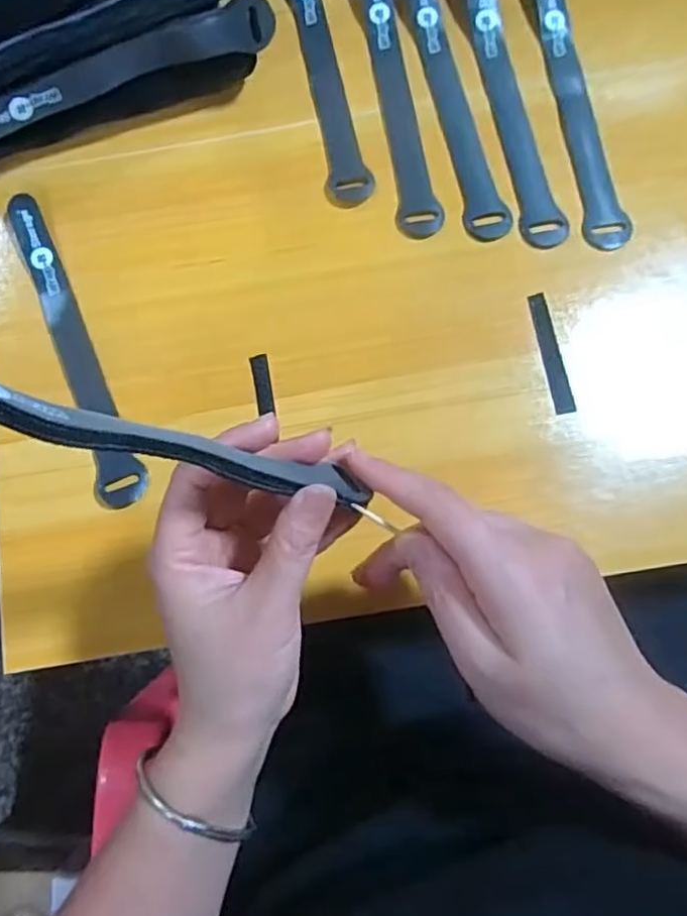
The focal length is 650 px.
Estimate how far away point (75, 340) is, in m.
0.373
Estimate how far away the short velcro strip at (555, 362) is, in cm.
36.2
